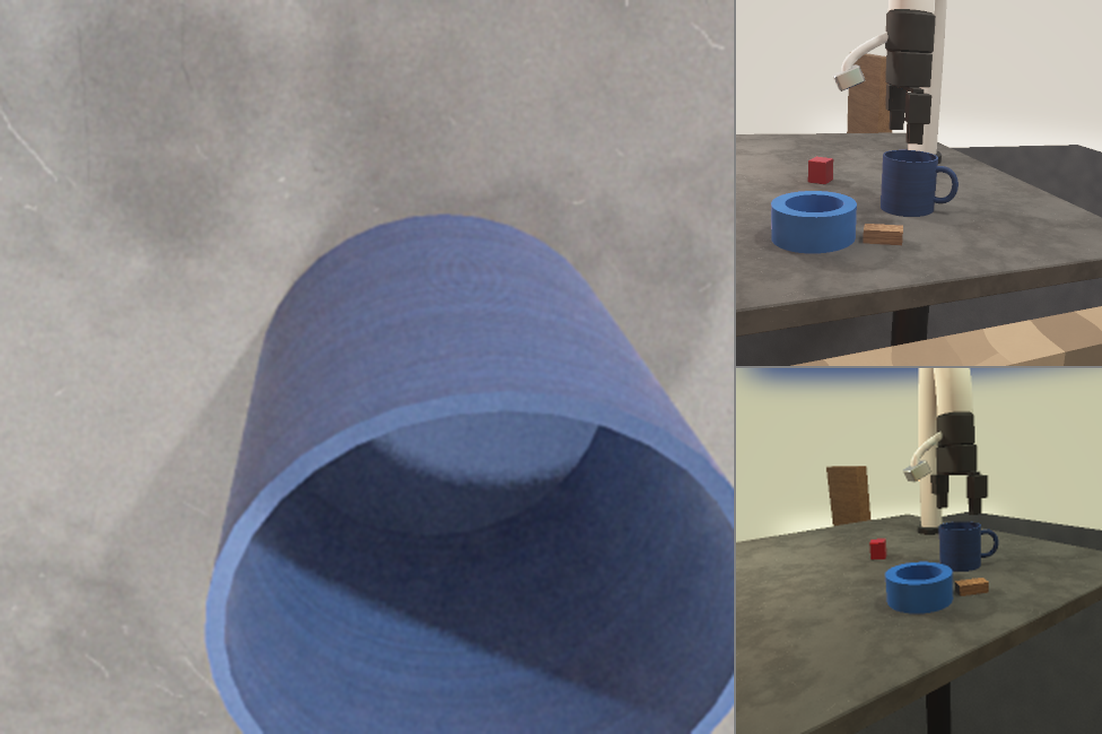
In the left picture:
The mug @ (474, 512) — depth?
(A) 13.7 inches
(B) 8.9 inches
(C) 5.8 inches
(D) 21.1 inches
(B)

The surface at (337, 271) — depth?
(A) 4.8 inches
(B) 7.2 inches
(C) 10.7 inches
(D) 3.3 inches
(B)

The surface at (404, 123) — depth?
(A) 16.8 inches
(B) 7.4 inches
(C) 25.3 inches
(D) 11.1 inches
(B)

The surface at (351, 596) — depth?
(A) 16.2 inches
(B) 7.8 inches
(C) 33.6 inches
(B)

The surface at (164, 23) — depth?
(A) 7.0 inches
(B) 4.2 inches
(A)

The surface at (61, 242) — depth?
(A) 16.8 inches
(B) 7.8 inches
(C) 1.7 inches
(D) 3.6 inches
(B)

